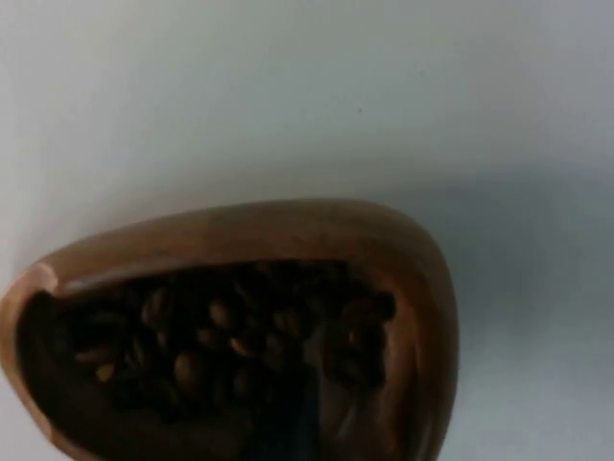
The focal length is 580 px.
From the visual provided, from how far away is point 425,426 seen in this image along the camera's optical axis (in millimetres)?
122

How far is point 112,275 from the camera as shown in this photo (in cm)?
12.2

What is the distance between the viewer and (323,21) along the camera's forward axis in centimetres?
11.9

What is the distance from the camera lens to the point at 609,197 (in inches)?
4.75

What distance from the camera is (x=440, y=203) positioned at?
12.5 centimetres

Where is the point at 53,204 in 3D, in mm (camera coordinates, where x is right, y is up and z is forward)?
(-57, 10, 133)

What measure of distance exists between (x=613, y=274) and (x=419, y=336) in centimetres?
4.3

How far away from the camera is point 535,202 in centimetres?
12.2

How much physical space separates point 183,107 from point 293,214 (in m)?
0.034

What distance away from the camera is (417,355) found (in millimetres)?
121

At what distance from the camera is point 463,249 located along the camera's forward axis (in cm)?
12.7

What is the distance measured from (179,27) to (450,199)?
6.7 cm

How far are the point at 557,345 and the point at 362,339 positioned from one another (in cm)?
4.4

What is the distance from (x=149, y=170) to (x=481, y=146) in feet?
0.234

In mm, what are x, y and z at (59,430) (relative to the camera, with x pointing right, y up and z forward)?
(-53, -40, 127)

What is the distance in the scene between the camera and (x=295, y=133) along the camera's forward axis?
0.408ft

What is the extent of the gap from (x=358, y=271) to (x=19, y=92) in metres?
0.083

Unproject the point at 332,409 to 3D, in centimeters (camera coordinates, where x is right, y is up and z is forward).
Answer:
(0.6, -3.5, 12.6)
